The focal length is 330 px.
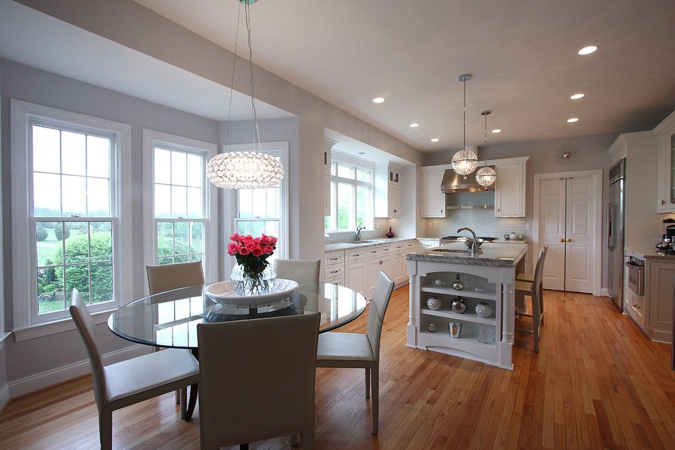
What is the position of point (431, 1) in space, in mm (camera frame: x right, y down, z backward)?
(609, -1444, -2133)

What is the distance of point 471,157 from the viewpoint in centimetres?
358

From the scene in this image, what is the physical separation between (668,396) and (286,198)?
3.48 m

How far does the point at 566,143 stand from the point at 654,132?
5.50 ft

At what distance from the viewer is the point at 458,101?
399cm

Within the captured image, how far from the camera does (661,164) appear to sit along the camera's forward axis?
13.2 feet

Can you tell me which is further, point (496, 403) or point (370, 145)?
point (370, 145)

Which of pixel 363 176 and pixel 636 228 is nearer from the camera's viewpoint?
pixel 636 228

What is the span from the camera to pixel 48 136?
2549 mm

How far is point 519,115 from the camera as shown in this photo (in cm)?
452

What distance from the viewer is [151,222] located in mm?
3119

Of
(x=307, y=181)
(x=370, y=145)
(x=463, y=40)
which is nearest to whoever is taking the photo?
(x=463, y=40)

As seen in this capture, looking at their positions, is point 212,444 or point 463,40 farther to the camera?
point 463,40

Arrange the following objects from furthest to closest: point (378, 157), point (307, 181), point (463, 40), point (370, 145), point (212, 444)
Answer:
point (378, 157) > point (370, 145) > point (307, 181) > point (463, 40) > point (212, 444)

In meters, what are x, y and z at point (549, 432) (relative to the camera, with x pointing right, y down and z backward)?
(1.26, 1.23, -1.96)

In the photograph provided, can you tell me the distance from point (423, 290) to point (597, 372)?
4.94 ft

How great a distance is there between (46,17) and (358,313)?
2.38 meters

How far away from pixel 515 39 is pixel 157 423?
3.71 metres

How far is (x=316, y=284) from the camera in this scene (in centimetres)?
261

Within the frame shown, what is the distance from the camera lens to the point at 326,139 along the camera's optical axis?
4285mm

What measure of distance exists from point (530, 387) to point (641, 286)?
2223 millimetres

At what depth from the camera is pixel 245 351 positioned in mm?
1247

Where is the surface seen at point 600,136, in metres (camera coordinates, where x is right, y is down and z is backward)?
(4.38, -1.48, -5.52)
